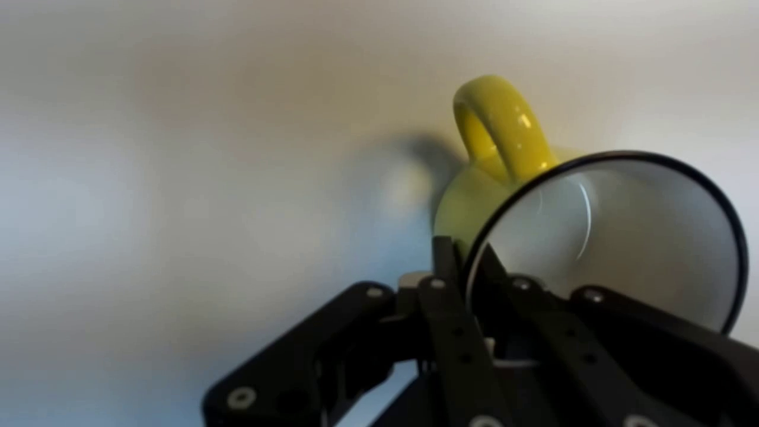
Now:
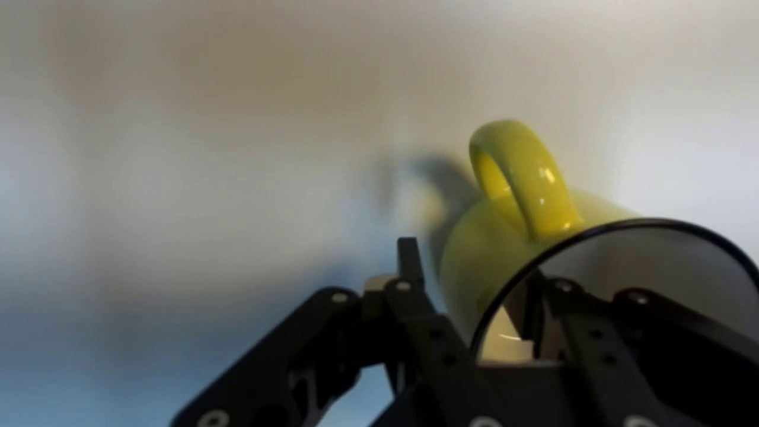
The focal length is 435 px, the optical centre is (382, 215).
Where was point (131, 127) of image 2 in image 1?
out of view
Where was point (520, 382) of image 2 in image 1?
on the gripper
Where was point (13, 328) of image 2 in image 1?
out of view
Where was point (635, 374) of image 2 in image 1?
on the gripper
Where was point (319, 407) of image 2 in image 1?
on the gripper
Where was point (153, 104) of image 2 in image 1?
out of view
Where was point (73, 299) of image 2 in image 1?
out of view
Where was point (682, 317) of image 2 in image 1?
on the gripper
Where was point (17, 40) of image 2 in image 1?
out of view
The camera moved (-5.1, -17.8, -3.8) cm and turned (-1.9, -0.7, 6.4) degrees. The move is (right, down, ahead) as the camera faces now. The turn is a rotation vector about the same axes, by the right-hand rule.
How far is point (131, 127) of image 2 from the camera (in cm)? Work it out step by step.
Match in image 1: out of view, so can't triangulate
Depth ≈ 16.9 cm
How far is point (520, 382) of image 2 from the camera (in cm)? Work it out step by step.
Match in image 1: it moves with the camera, so can't triangulate
Depth ≈ 9.1 cm
